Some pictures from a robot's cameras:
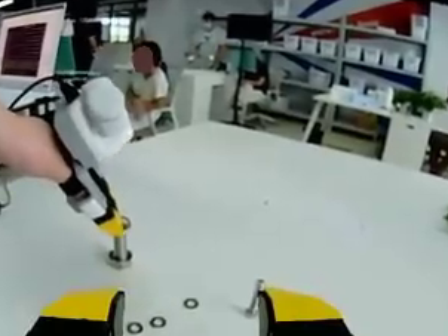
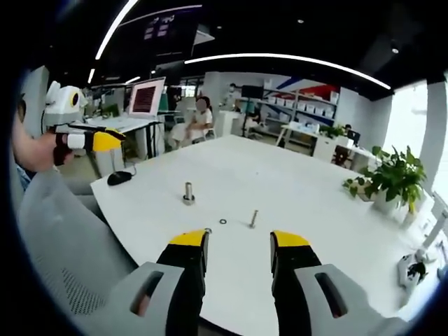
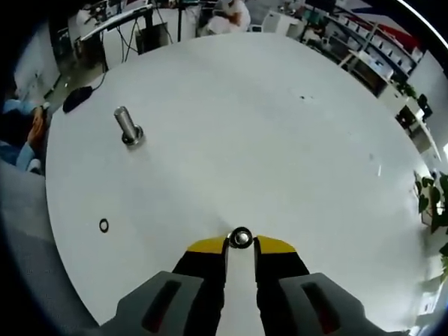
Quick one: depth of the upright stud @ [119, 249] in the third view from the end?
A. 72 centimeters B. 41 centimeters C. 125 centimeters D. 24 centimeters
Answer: B
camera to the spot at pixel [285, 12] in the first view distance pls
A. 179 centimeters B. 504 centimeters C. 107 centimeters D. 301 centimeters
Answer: B
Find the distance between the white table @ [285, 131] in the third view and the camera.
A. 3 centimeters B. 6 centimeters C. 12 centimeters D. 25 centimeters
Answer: D
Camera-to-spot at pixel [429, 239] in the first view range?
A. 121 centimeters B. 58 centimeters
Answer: B
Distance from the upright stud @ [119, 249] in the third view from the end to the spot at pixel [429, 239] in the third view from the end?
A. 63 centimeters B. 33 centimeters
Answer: A
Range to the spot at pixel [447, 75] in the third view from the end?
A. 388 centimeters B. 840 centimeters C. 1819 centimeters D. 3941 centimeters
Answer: A
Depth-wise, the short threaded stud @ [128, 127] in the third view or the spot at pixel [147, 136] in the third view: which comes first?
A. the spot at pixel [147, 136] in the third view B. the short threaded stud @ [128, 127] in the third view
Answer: B
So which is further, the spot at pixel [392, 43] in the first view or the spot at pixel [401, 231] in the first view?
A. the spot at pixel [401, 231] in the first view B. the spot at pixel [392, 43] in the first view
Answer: B
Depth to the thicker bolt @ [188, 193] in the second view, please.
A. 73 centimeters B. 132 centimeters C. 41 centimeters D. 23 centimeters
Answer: C
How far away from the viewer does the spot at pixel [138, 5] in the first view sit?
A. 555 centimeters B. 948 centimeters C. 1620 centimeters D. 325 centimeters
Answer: A
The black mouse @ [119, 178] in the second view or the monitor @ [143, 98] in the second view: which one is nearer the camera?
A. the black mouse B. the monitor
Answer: A
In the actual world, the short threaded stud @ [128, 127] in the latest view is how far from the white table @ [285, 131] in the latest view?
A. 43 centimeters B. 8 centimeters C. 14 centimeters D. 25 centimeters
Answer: D
